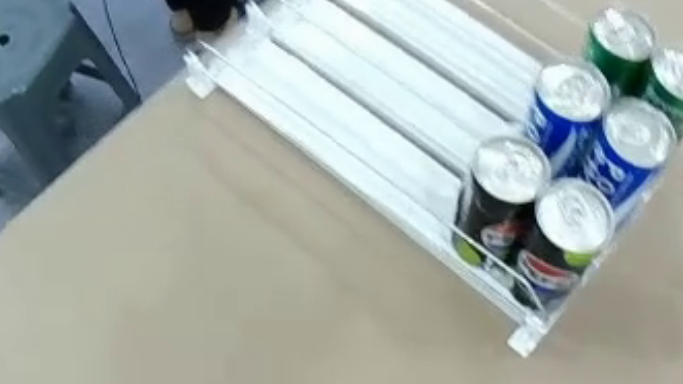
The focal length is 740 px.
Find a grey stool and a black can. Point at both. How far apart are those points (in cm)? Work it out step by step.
Grey stool: at (13, 56), depth ≈ 126.7 cm
Black can: at (508, 170), depth ≈ 47.7 cm
Difference across the image ≈ 79.0 cm
Depth difference = 126.7 - 47.7 = 79.0 cm
Distance = √(difference across the image² + depth difference²) = √(79.0² + 79.0²) = 111.7 cm
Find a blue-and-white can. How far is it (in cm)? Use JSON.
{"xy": [632, 145], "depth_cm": 46.2}
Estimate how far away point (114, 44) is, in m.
1.78
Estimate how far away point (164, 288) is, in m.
0.58
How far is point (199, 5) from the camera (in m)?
1.59
